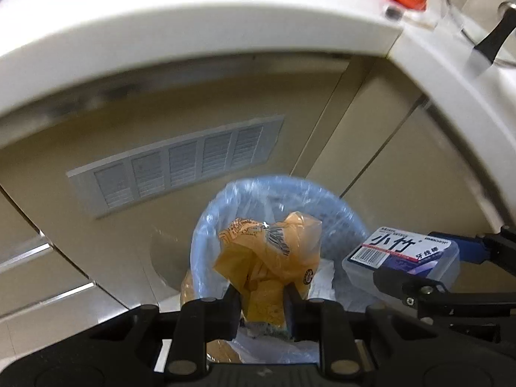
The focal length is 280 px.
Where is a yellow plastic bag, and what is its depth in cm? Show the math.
Pixel: (262, 257)
Edge pixels: (257, 321), (272, 224)
Apparent span = sqrt((272 - 257)**2 + (321 - 224)**2) = 98 px
Physical span ~ 5.3 cm
Distance = focal length * physical span / apparent span = 280 * 5.3 / 98 = 15.1 cm
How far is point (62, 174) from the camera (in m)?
0.193
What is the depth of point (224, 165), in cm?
31.6
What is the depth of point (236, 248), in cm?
14.2
